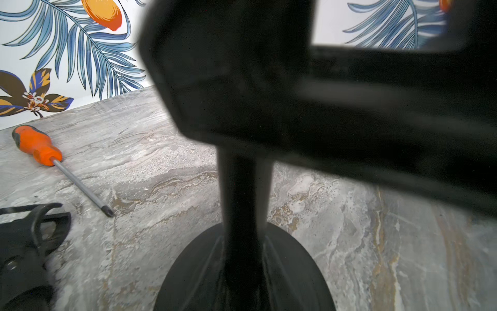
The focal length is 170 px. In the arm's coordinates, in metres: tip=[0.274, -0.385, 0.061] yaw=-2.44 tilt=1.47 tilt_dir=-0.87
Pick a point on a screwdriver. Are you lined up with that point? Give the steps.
Screwdriver: pixel (45, 154)
Where the gripper would land if it went straight down: (246, 289)
Offset right in the picture ≈ -0.259 m
Offset up in the picture ≈ 0.131 m
Picture right, in the arm's axes = (cos(yaw), sin(yaw)) = (cos(-2.44), sin(-2.44)) = (-0.764, -0.645)
Picture up, in the arm's axes = (-sin(yaw), cos(yaw)) = (0.645, -0.764)
Move = offset right * picture right + offset up * picture up = -0.259 * (-0.764, -0.645) + 0.131 * (0.645, -0.764) = (0.282, 0.067) m
New position = tip + move = (0.274, -0.385) + (0.282, 0.067) = (0.556, -0.318) m
Length of the move = sqrt(0.282^2 + 0.067^2) = 0.290 m
Lined up (within 0.02 m)? 0.290 >= 0.02, so no
